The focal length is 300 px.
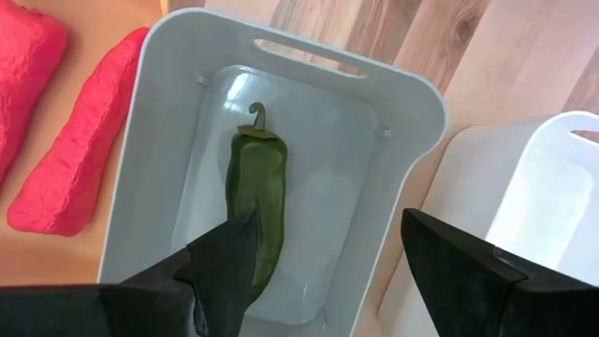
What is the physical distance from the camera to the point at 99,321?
3.7 cm

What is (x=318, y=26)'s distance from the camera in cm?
20.5

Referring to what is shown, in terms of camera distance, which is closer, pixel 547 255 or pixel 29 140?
pixel 29 140

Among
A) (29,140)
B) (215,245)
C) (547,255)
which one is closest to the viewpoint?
(215,245)

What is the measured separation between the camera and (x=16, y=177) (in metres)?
0.20

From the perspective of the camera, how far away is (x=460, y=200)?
17.9 centimetres

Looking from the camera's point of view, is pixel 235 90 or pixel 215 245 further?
pixel 235 90

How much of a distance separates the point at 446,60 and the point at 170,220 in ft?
0.73

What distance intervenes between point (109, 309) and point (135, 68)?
0.623 feet

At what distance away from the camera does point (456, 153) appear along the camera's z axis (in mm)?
205

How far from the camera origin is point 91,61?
0.642 ft

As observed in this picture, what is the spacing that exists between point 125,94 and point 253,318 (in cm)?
18.4

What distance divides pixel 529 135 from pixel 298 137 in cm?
13.2

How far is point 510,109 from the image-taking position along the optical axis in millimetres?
223

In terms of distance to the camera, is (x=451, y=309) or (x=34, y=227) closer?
(x=451, y=309)

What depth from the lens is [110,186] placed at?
211 mm

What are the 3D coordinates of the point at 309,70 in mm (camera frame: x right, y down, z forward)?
(4, -61, 182)

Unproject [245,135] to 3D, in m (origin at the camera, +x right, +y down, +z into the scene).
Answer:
(-0.036, -0.023, 0.191)

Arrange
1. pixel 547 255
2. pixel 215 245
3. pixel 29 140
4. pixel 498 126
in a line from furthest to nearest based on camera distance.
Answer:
pixel 547 255
pixel 29 140
pixel 498 126
pixel 215 245

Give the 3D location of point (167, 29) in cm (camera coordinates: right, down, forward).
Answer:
(-5.8, -6.0, 12.8)

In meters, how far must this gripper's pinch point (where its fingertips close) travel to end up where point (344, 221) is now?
0.12

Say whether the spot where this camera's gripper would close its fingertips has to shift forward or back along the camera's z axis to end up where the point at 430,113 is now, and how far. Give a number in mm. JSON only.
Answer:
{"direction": "forward", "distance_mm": 38}

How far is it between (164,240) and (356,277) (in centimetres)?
13.1

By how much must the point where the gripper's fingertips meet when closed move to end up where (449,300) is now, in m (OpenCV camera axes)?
(0.027, 0.014, -0.033)

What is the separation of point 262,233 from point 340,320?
77mm

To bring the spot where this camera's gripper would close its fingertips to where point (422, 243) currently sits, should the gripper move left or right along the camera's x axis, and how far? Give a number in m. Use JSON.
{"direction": "right", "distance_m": 0.026}

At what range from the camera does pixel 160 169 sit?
170 millimetres
